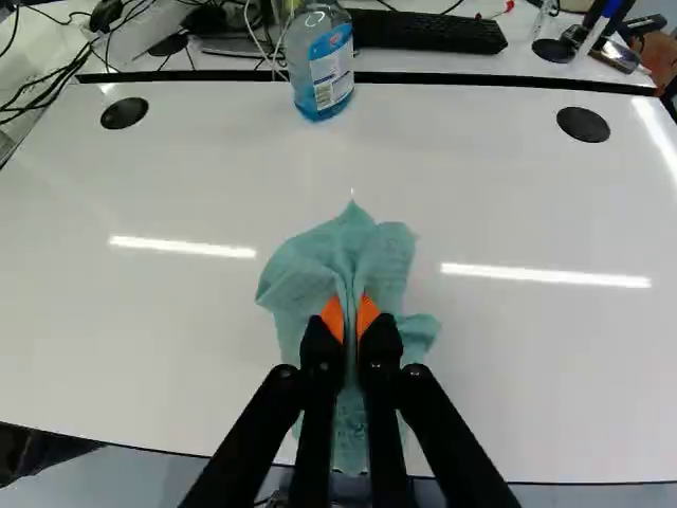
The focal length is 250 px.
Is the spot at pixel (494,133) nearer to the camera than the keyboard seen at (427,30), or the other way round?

Measured from the camera, the closer of the keyboard seen at (427,30) and the spot at pixel (494,133) is the spot at pixel (494,133).

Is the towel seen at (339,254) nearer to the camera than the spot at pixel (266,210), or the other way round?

Measured from the camera, the closer of the spot at pixel (266,210) and the towel seen at (339,254) is the towel seen at (339,254).

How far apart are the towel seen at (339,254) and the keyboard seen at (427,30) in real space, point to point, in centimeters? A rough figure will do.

A string stretched from the towel seen at (339,254) to the keyboard seen at (427,30) would measure 56 centimeters.

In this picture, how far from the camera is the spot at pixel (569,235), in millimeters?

The spot at pixel (569,235) has a depth from the camera of 323 millimeters.

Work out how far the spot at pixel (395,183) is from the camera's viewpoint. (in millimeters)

Looking through the camera, the spot at pixel (395,183) is about 366 millimeters away.

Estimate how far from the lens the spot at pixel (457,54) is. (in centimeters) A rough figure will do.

The spot at pixel (457,54) has a depth from the camera of 49 centimeters.

